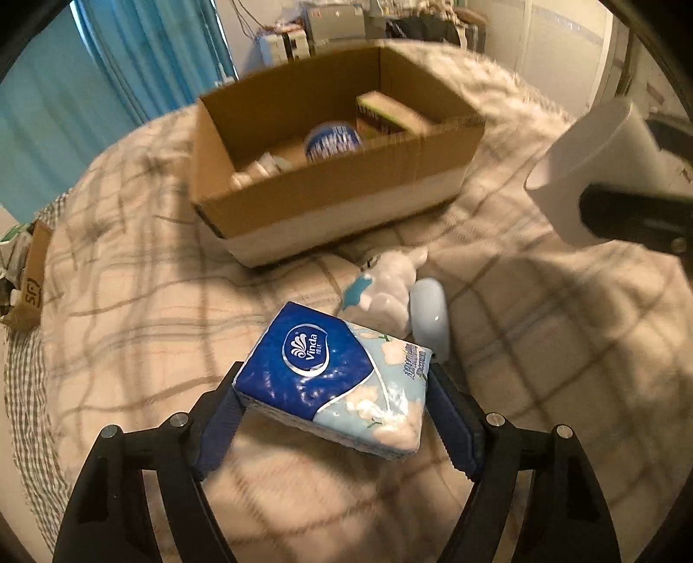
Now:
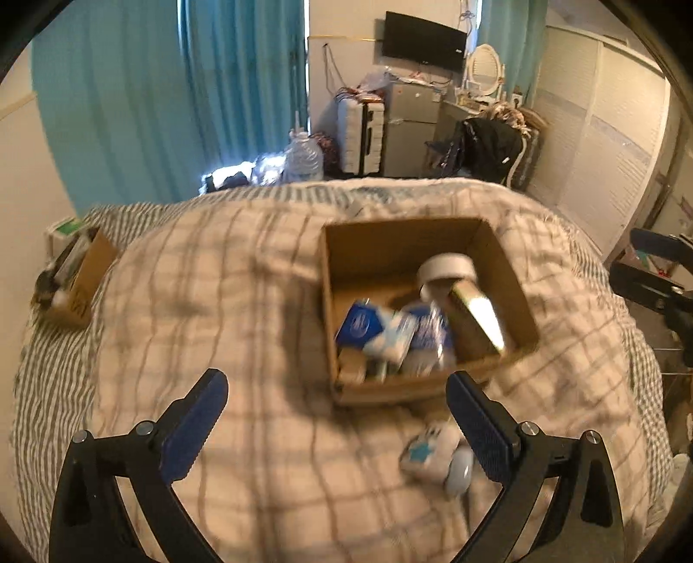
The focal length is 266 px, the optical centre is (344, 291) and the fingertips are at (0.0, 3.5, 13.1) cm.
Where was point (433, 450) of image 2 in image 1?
[369, 282]
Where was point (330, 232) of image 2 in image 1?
[209, 101]
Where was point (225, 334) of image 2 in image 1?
[125, 236]
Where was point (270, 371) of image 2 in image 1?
[161, 248]
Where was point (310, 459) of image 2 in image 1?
[198, 329]
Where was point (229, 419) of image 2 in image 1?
[117, 308]
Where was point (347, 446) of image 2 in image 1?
[256, 307]
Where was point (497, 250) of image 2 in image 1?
[410, 66]
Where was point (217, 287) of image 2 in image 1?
[117, 198]
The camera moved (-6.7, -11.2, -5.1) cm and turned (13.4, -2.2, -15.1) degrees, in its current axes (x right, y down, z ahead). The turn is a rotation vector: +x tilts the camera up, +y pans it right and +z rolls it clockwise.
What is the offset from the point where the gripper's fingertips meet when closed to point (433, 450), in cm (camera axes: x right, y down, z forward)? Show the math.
Same point in image 1: (369, 282)
Lens distortion: too large to triangulate
Depth ~ 20.8 cm
Right of the camera ~ 8.3 cm
Down from the camera ~ 14.9 cm
From the fingertips = (right, down, depth) - fingertips = (8.3, 14.9, 20.8) - (0.0, 3.5, 13.1) = (8.3, 11.4, 7.7) cm
Between the fingers? no
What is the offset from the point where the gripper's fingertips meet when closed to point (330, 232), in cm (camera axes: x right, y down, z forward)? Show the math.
Same point in image 1: (209, 101)
Lens distortion: too large to triangulate
Depth ~ 30.2 cm
Right of the camera ~ -1.7 cm
Down from the camera ~ -6.8 cm
From the fingertips = (right, down, depth) - fingertips = (-1.7, -6.8, 30.2) - (0.0, 3.5, 13.1) = (-1.7, -10.3, 17.1) cm
Between the fingers? no
